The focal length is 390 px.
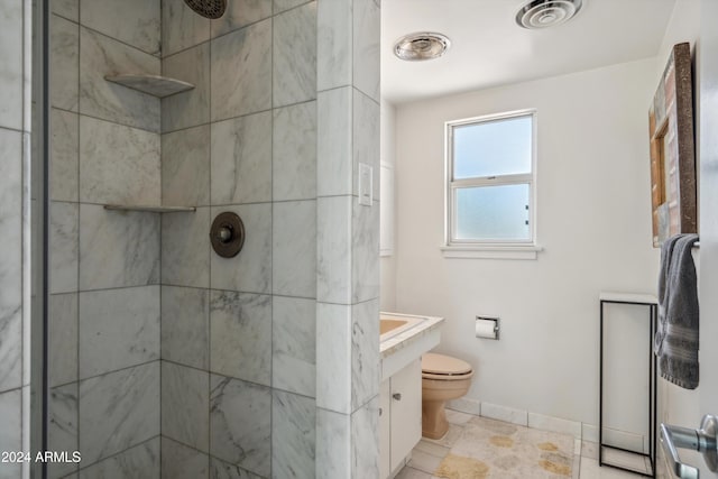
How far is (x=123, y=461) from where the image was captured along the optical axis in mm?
1436

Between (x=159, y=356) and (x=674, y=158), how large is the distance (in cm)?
216

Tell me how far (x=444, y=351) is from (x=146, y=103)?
252 centimetres

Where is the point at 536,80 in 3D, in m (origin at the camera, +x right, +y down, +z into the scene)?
(1.23, -1.10, 2.66)

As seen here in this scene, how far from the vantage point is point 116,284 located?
1431 millimetres

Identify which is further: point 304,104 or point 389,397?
point 389,397

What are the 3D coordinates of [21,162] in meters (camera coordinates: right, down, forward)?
(-0.49, -0.11, 0.56)

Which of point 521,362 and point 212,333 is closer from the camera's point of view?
point 212,333

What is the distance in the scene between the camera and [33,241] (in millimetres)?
587

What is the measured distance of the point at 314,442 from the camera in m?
1.18

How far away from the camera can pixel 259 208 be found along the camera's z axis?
4.26 ft

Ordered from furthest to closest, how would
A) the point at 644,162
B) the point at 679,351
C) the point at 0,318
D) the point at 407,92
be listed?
the point at 407,92 → the point at 644,162 → the point at 679,351 → the point at 0,318

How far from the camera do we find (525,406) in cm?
270

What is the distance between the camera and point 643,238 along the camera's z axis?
2352mm

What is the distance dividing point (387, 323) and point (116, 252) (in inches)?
55.0

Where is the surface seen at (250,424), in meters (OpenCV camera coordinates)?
(-0.36, 0.62, 1.30)

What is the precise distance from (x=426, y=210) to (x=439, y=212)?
10cm

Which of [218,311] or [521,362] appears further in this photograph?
[521,362]

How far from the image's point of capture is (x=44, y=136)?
61cm

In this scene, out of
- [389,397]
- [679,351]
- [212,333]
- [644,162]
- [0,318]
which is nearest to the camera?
[0,318]

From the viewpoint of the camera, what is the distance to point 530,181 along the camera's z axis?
2748 mm

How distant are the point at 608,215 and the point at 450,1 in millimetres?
1638

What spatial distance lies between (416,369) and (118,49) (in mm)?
1978
